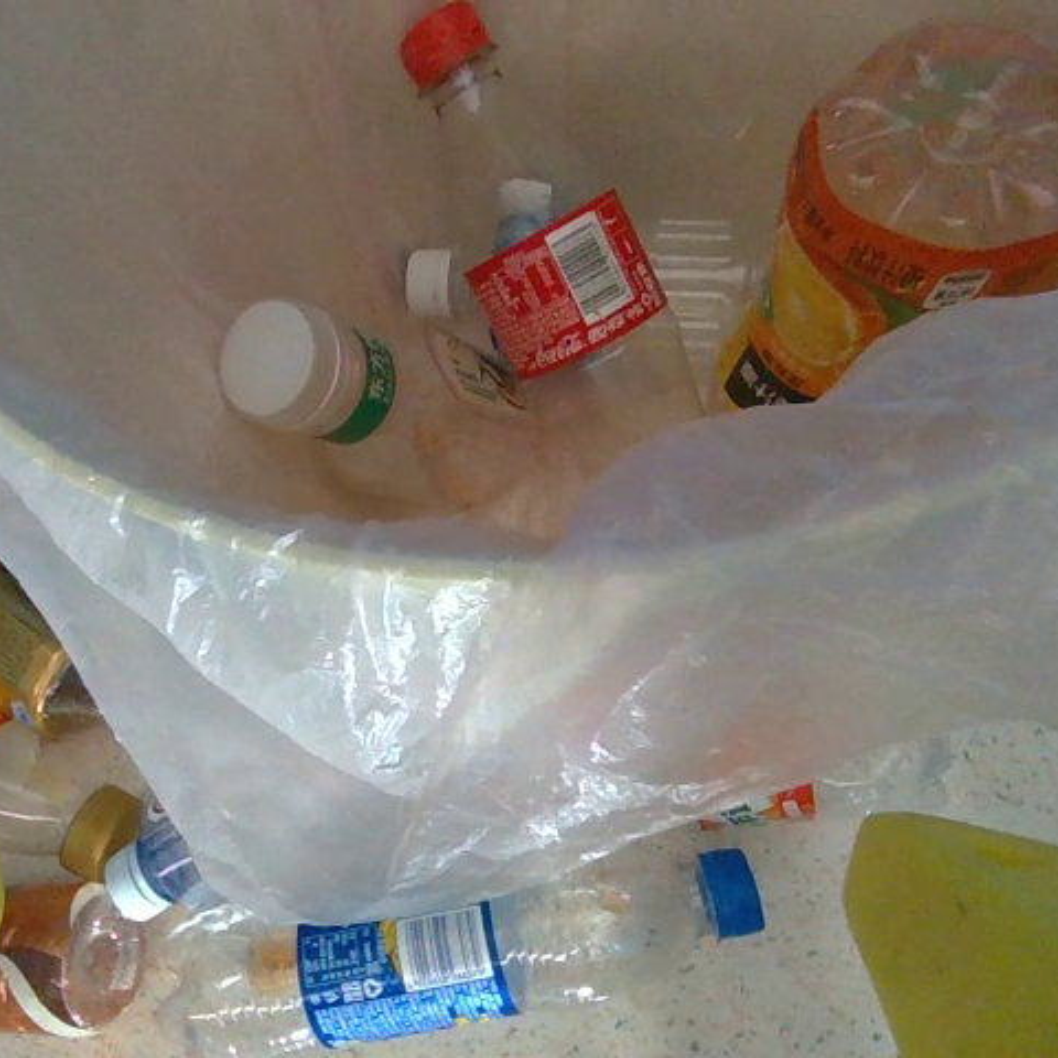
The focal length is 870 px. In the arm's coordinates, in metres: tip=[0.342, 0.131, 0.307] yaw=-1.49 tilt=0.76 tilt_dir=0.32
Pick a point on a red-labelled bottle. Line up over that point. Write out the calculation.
Red-labelled bottle: at (563, 283)
Where the gripper would land: (455, 844)
Gap right in the picture ≈ 0.015 m
Gap up in the picture ≈ 0.173 m
Picture right, in the arm's axes = (cos(yaw), sin(yaw)) = (cos(-1.49), sin(-1.49)) = (0.081, -0.997)
Picture up, in the arm's axes = (-sin(yaw), cos(yaw)) = (0.997, 0.081)
Move = gap right × picture right + gap up × picture up = 0.015 × (0.081, -0.997) + 0.173 × (0.997, 0.081) = (0.174, -0.001) m
Goal = tip + move = (0.342, 0.131) + (0.174, -0.001) = (0.516, 0.130) m
Distance to move = √(0.174² + (-0.001)²) = 0.174 m
Lined up before moving (within 0.02 m)? 0.174 ≥ 0.02, so no
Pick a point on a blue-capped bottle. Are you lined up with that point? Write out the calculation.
Blue-capped bottle: at (470, 970)
Where the gripper would land: (455, 844)
Gap right in the picture ≈ -0.034 m
Gap up in the picture ≈ -0.056 m
Picture right, in the arm's axes = (cos(yaw), sin(yaw)) = (cos(-1.49), sin(-1.49)) = (0.081, -0.997)
Picture up, in the arm's axes = (-sin(yaw), cos(yaw)) = (0.997, 0.081)
Move = gap right × picture right + gap up × picture up = -0.034 × (0.081, -0.997) + (-0.056) × (0.997, 0.081) = (-0.059, 0.029) m
Goal = tip + move = (0.342, 0.131) + (-0.059, 0.029) = (0.283, 0.160) m
Distance to move = √((-0.059)² + 0.029²) = 0.066 m
Lined up (within 0.02 m)? 0.066 ≥ 0.02, so no
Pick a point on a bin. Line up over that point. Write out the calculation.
Bin: at (95, 177)
Where the gripper would land: (455, 844)
Gap right in the picture ≈ -0.097 m
Gap up in the picture ≈ 0.156 m
Picture right, in the arm's axes = (cos(yaw), sin(yaw)) = (cos(-1.49), sin(-1.49)) = (0.081, -0.997)
Picture up, in the arm's axes = (-sin(yaw), cos(yaw)) = (0.997, 0.081)
Move = gap right × picture right + gap up × picture up = -0.097 × (0.081, -0.997) + 0.156 × (0.997, 0.081) = (0.148, 0.109) m
Goal = tip + move = (0.342, 0.131) + (0.148, 0.109) = (0.490, 0.240) m
Distance to move = √(0.148² + 0.109²) = 0.184 m
Lined up before moving (within 0.02 m)? 0.184 ≥ 0.02, so no
